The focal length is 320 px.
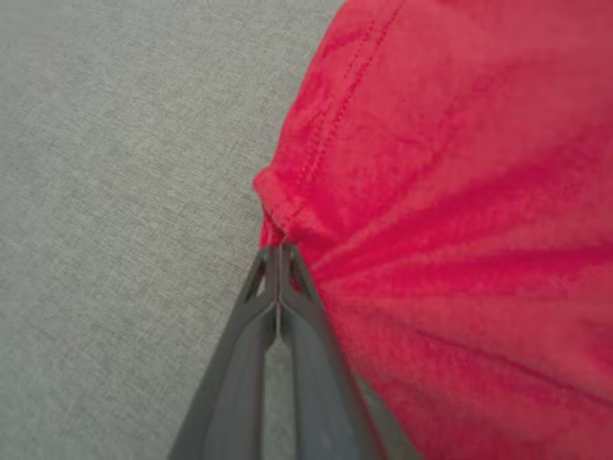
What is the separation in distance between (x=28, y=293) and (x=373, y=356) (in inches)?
5.58

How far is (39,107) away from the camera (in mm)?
154

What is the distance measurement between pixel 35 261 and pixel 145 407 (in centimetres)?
8.2

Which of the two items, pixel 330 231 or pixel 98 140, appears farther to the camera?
pixel 98 140

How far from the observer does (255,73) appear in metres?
0.16

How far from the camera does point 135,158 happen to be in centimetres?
14.0

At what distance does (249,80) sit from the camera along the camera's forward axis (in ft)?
0.52

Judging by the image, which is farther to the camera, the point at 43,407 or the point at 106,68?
the point at 106,68

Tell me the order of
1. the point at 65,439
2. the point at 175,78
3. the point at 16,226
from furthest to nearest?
the point at 175,78
the point at 16,226
the point at 65,439

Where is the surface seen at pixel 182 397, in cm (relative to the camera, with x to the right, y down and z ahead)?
(-4.4, 5.9, 10.6)

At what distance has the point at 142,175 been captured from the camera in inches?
5.38

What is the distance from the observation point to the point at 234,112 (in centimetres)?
14.9

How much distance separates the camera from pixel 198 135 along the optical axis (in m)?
0.14

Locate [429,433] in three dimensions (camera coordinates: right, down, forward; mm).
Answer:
(37, 62, 100)

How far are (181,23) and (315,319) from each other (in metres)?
0.19

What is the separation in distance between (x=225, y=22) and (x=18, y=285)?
0.570ft

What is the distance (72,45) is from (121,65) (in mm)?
45

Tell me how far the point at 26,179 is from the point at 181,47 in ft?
0.35

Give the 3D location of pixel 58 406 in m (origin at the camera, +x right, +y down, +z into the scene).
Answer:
(-0.093, 0.067, 0.106)

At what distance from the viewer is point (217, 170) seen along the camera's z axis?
137 mm

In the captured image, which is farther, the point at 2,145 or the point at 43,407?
the point at 2,145

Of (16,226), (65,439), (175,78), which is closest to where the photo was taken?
(65,439)

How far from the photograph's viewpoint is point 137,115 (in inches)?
5.89
